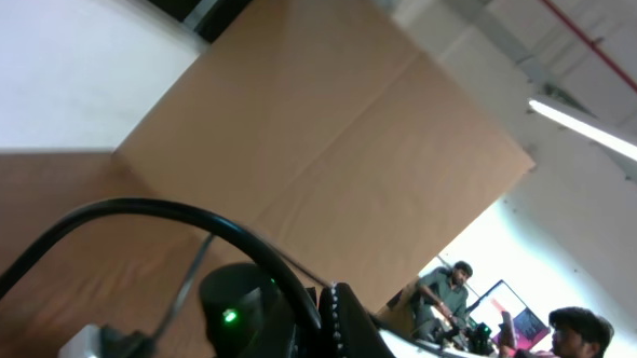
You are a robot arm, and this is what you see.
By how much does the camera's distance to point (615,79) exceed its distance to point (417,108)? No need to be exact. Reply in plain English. Just about 1.82 metres.
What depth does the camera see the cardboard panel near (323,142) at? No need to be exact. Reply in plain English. Depth: 0.92 metres.
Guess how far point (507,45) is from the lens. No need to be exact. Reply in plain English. It's roughly 3.13 metres from the lens.
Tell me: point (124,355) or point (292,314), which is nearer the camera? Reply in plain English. Point (292,314) is closer to the camera.
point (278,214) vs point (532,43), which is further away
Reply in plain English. My answer is point (532,43).
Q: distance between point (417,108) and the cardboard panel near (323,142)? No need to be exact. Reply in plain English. Estimated: 0.26 metres.
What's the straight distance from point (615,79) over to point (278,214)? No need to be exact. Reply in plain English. Estimated: 3.14 metres.
